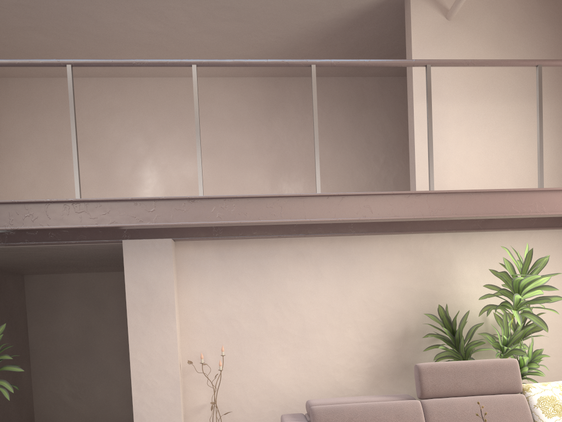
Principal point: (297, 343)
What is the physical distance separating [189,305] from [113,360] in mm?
2826

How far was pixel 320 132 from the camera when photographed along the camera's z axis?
6.17 meters

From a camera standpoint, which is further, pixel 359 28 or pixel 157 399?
pixel 359 28

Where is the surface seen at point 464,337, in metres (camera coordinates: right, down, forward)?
(1.54, -0.06, 4.60)

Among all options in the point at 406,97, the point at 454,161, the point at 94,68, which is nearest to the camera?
the point at 454,161

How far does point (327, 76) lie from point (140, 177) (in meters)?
2.60

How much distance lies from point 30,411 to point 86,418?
0.69 metres

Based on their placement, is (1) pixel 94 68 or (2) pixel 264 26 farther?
(1) pixel 94 68

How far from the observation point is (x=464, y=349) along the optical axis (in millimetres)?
4156

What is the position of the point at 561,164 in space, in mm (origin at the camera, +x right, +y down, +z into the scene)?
(2488, -1696, 4691)

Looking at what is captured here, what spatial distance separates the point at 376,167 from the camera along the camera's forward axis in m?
6.26

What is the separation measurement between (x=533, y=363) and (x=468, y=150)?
6.74 ft

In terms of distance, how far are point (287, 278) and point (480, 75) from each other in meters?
2.59

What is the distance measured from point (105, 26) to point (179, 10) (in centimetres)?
80

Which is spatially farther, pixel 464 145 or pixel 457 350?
pixel 464 145

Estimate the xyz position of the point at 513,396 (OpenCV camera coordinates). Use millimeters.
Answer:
(1577, 383, 3639)

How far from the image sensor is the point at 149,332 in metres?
4.16

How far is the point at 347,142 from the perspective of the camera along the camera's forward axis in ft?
20.4

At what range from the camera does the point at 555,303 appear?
4656 mm

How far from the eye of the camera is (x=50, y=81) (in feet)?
19.2

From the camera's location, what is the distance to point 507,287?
4.21m

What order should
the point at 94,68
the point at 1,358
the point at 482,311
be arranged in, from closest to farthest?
the point at 1,358
the point at 482,311
the point at 94,68

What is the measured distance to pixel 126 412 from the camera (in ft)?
22.1
